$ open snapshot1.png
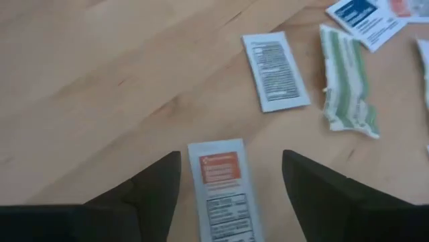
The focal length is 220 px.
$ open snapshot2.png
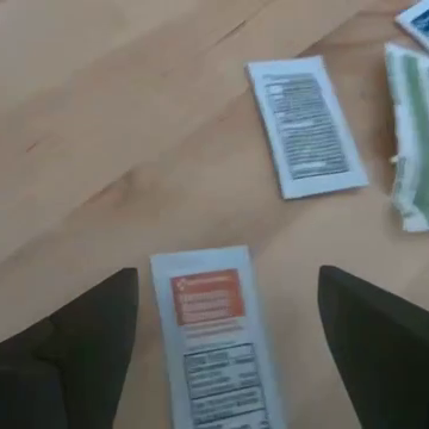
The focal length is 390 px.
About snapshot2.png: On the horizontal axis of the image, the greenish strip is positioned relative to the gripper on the right.
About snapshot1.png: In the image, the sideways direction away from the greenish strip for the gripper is left.
